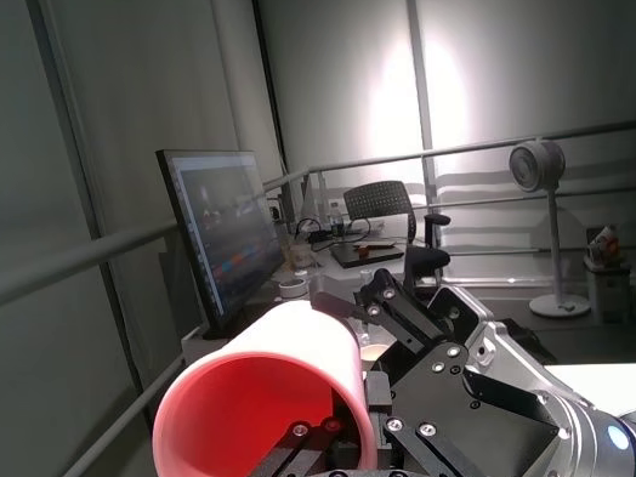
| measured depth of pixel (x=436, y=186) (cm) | 293 |
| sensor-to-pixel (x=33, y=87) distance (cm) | 110 |
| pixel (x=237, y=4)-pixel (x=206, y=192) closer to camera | pixel (x=206, y=192) |
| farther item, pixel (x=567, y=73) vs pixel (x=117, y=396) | pixel (x=567, y=73) |
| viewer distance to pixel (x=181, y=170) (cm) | 94 |
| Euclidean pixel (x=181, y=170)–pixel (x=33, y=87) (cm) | 45 |
